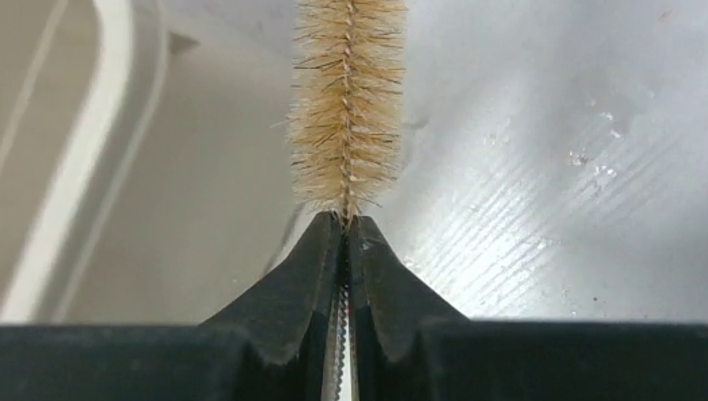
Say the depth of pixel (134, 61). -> 13.5 centimeters
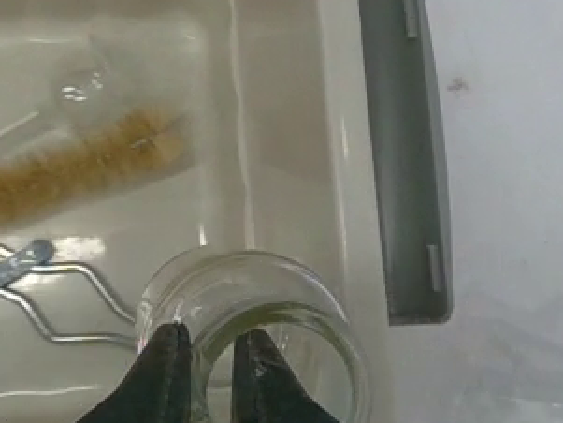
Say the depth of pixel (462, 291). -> 36.9 centimeters
